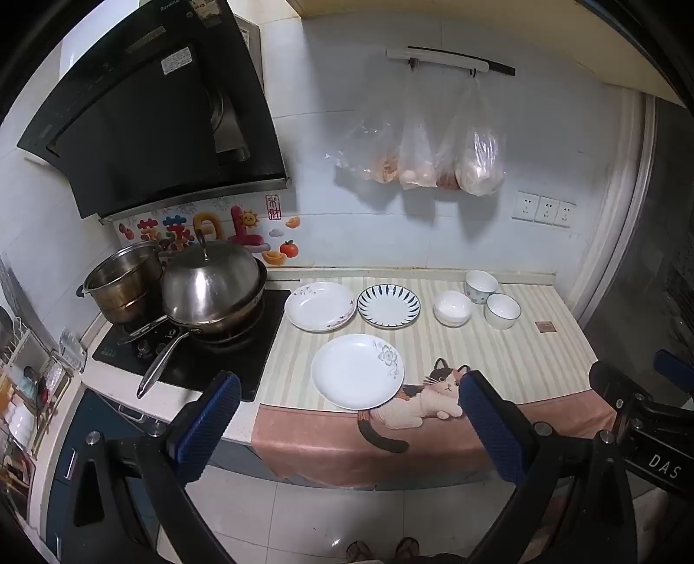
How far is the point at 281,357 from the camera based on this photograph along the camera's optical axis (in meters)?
0.678

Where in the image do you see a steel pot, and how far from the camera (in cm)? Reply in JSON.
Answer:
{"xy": [121, 278], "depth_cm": 57.0}

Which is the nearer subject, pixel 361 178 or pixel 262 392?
pixel 262 392

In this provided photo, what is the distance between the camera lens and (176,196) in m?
0.647

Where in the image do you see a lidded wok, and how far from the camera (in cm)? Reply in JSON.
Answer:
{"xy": [212, 286], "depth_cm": 58.2}

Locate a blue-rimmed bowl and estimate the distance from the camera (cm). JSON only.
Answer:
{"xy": [502, 310], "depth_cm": 73.2}

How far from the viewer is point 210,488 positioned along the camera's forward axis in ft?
3.162

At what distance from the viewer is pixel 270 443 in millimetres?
491

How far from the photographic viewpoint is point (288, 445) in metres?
0.489

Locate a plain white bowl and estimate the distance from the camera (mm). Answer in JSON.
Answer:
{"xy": [452, 307], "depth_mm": 777}

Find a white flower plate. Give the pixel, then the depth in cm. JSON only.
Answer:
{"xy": [357, 376], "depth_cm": 62.5}

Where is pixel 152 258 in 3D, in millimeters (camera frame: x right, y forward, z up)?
(-634, 687, 123)

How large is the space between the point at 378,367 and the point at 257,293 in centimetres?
35.9

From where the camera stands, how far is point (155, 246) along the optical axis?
77.6cm

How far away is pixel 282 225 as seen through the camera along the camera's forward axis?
2.723 ft

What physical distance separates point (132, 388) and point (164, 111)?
29.22 inches

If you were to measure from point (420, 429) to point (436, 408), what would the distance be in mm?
68

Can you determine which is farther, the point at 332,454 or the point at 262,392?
the point at 262,392

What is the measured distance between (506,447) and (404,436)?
0.508m

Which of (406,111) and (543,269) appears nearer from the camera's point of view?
(406,111)

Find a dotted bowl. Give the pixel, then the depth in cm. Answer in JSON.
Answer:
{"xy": [480, 285], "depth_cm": 80.8}

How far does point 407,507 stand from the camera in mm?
928

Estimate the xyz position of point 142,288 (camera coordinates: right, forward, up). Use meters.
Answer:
(-0.638, 0.645, 0.023)
